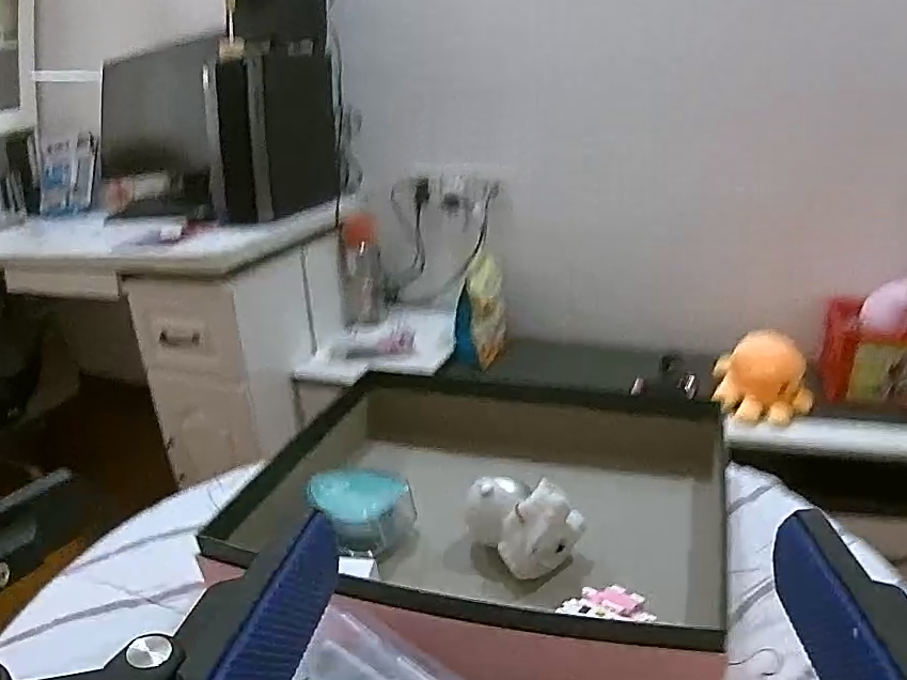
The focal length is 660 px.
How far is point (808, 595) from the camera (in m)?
0.097
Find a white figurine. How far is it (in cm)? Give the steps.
Location: (532, 530)
Opposite edges: (476, 482), (568, 557)
Span in the image = √((568 − 476)² + (557 − 482)²) = 119 px
Physical span ≈ 7.0 cm
Distance = focal length × physical span / span in the image = 660 × 7.0 / 119 = 38.8 cm
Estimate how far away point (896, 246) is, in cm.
128.9
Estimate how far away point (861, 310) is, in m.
1.326
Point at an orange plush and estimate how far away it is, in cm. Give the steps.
Location: (764, 371)
Opposite edges: (761, 419), (765, 331)
Span in the image = √((765 − 761)² + (419 − 331)²) = 88 px
Physical span ≈ 16.6 cm
Distance = focal length × physical span / span in the image = 660 × 16.6 / 88 = 124.5 cm
